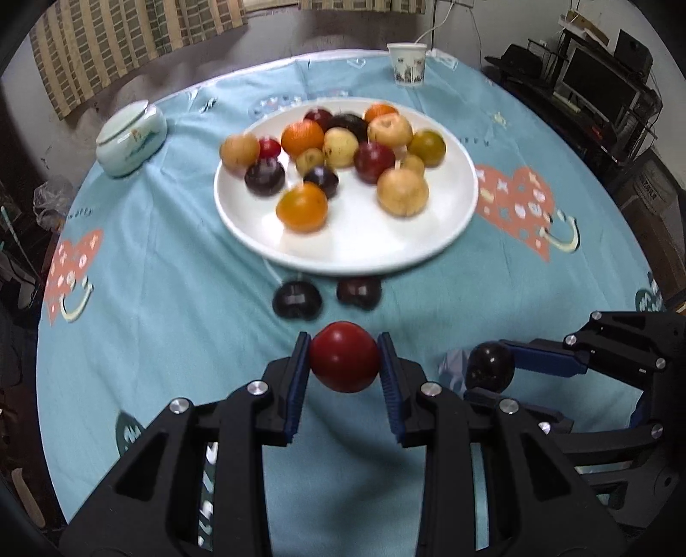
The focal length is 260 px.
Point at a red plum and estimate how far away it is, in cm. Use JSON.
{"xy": [345, 357], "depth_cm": 10.3}
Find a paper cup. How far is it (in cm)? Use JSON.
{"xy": [406, 64], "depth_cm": 33.6}
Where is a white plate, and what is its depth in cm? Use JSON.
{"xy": [356, 253], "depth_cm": 20.9}
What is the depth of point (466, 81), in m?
0.394
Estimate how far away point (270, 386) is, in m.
0.079
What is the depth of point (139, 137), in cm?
26.3
